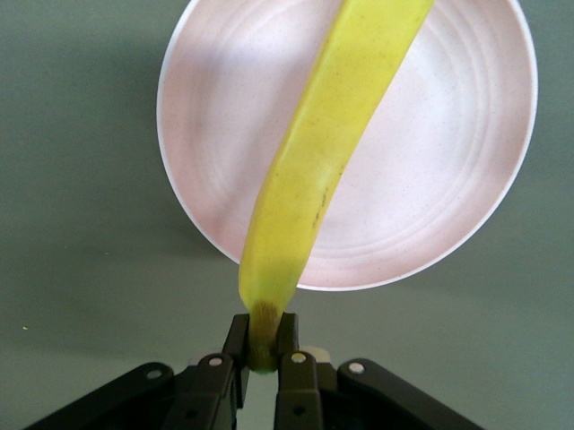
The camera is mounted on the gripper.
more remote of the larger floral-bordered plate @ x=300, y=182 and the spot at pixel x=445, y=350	Can't see any larger floral-bordered plate
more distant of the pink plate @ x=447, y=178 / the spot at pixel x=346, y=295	The spot at pixel x=346, y=295
